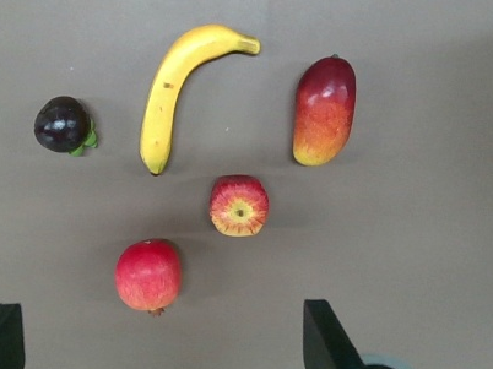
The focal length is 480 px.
width of the fruit located at (239, 200) more than 10cm? No
where is the banana located at (207, 42) relative to the fruit located at (239, 200) in camera left/right, up/down, forward/back terms? (Unit: cm) No need to be exact. Left 3cm, up 17cm, back 0cm
